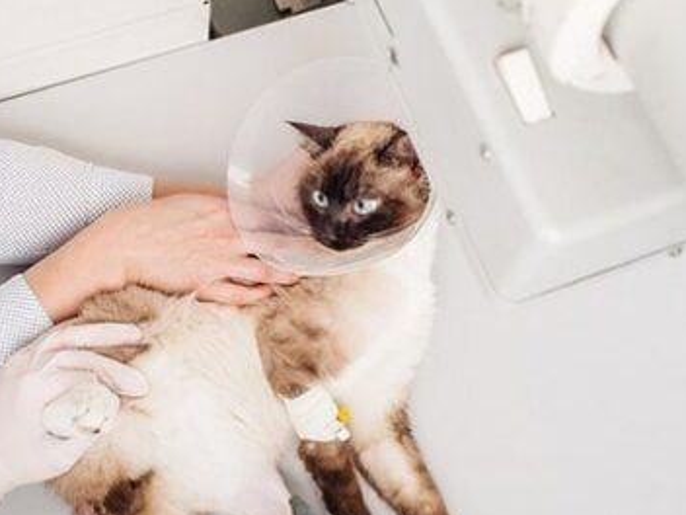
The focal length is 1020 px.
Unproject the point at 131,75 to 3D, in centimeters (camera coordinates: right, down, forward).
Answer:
(-23, -20, 107)

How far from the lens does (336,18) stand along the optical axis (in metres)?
1.12

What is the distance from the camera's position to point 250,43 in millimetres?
1098

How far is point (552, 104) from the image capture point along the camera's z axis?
0.48 metres

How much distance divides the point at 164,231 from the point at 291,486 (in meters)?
0.28

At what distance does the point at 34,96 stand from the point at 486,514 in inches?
24.6

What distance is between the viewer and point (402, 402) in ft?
3.34

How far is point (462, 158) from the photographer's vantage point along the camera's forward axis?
0.51 metres

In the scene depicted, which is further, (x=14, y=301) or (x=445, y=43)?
(x=14, y=301)

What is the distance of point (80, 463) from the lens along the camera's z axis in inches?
38.7

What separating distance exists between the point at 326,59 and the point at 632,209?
0.53 metres

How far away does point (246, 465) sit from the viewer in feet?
3.35

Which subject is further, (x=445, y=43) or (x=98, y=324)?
(x=98, y=324)

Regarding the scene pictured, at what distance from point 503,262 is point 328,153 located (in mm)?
495

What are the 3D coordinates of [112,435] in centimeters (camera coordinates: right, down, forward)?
(-24, 18, 103)

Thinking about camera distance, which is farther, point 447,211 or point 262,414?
point 262,414

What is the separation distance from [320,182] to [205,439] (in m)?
0.30

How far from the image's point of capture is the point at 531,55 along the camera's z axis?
48 cm

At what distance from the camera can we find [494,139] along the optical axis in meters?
0.47

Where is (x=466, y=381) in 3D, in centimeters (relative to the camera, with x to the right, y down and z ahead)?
(12, 12, 103)

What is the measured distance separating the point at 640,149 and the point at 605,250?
0.05m
